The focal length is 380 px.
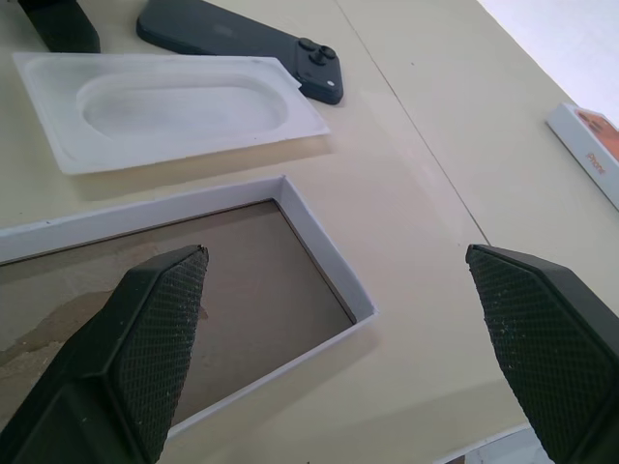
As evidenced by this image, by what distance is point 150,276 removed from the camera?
0.239 feet

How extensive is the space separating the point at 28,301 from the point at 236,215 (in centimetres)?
10.6

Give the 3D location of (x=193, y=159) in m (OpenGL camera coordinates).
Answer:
(-0.069, 0.045, -0.237)

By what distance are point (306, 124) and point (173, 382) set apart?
0.802ft

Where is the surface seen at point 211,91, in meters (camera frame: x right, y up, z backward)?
(-0.068, 0.102, -0.276)

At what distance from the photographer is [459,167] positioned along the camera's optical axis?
1.171 feet

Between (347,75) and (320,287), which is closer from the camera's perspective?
(320,287)

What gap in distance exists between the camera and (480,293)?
9.7 centimetres

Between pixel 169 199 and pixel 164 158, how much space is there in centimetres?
4.6

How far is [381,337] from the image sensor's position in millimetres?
212

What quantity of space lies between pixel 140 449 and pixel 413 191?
0.280 m

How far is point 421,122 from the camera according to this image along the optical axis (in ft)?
1.236

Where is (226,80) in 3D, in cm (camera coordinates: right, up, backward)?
(-5.8, 11.2, -28.2)

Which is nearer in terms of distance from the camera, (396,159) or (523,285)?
(523,285)

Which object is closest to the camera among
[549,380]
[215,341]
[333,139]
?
[549,380]

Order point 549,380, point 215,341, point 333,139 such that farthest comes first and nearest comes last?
point 333,139, point 215,341, point 549,380

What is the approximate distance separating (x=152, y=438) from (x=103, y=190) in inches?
6.54

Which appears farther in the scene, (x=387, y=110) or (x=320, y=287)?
(x=387, y=110)

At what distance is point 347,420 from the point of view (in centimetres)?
17.9

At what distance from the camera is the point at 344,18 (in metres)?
0.441

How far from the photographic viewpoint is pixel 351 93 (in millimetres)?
360

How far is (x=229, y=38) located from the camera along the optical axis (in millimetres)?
310

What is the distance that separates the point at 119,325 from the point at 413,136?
34.0cm
